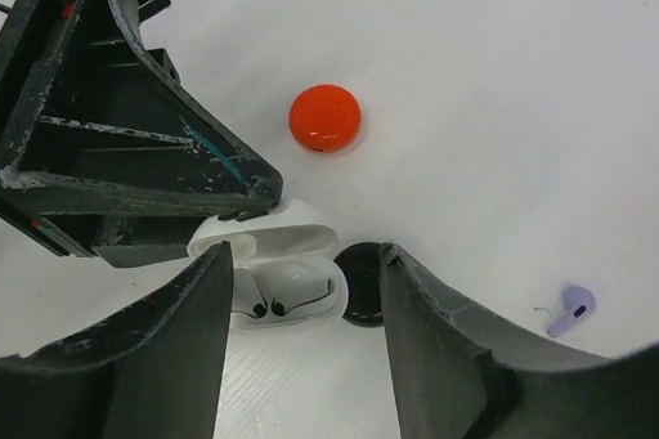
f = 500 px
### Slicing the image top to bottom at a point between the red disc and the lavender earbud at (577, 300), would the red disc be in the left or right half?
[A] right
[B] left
[B] left

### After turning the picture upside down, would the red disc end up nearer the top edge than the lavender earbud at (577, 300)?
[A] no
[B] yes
[A] no

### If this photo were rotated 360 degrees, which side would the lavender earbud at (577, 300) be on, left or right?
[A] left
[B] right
[B] right

